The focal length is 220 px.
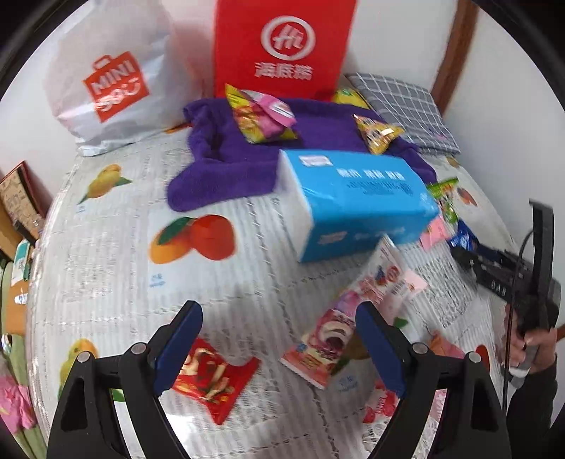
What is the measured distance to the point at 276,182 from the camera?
21.6 centimetres

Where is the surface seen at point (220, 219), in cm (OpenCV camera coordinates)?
(-5.6, -2.5, 20.2)

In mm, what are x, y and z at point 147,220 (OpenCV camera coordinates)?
(-134, -25, 190)

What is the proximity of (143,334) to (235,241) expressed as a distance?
0.374ft

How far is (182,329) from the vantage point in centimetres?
8.4

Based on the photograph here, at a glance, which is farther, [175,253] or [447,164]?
[447,164]

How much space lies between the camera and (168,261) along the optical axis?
17.1 centimetres

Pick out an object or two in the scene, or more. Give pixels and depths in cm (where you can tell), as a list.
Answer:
- red paper bag (283, 46)
- red snack packet (212, 381): 10.8 cm
- pink strawberry packet (329, 345): 13.2 cm
- blue tissue pack (356, 197): 15.8 cm
- white Miniso bag (109, 78)
- purple towel (225, 165): 19.2 cm

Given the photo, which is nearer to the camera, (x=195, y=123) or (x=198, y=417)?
(x=198, y=417)

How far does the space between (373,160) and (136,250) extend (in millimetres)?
248

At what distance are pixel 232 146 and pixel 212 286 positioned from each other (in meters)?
0.193

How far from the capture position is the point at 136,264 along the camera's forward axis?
0.538 feet

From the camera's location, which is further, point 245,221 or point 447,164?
point 447,164

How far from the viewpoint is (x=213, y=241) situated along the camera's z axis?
188 mm

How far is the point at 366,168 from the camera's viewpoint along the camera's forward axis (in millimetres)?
181

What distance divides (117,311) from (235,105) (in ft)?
0.859

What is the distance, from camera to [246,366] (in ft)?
0.417

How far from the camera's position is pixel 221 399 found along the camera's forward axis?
0.107 metres
